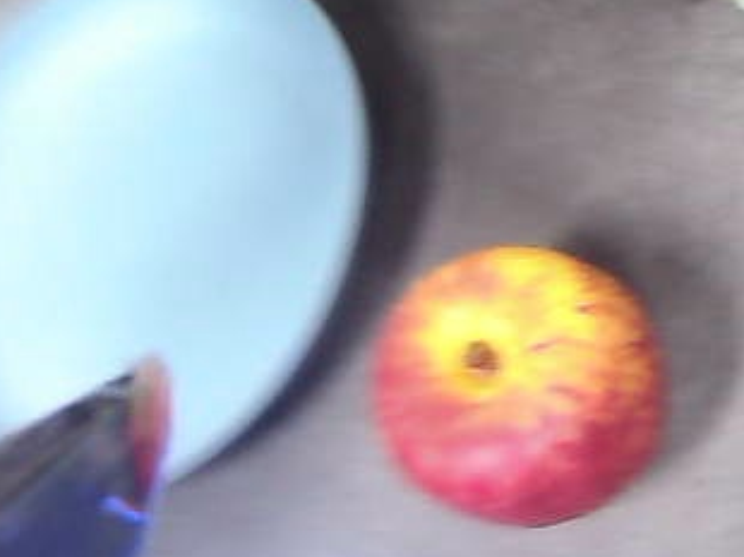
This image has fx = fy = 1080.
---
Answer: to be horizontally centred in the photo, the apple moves left.
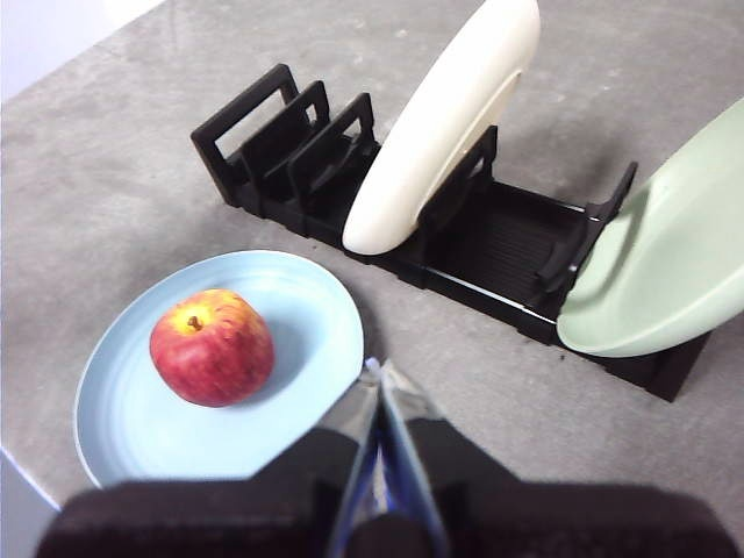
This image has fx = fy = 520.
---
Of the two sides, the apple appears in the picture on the left.
